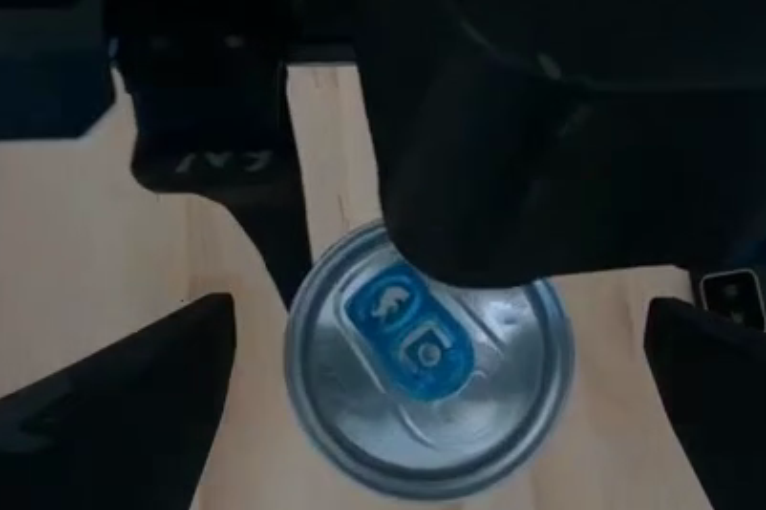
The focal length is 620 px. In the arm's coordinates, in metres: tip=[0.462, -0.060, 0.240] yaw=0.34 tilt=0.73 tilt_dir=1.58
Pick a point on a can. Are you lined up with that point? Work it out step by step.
Can: at (430, 363)
Going straight down, the gripper lands at: (458, 331)
Error right in the image ≈ -0.004 m
Error up in the image ≈ -0.005 m
Image right, in the arm's axes = (cos(yaw), sin(yaw)) = (cos(0.34), sin(0.34)) = (0.943, 0.333)
Image up, in the arm's axes = (-sin(yaw), cos(yaw)) = (-0.333, 0.943)
Move = error right · image right + error up · image up = -0.004 · (0.943, 0.333) + (-0.005) · (-0.333, 0.943) = (-0.002, -0.006) m
Goal = tip + move = (0.462, -0.060) + (-0.002, -0.006) = (0.460, -0.066) m
Length of the move = √((-0.002)² + (-0.006)²) = 0.006 m
Lined up (within 0.02 m)? 0.006 < 0.02, so yes
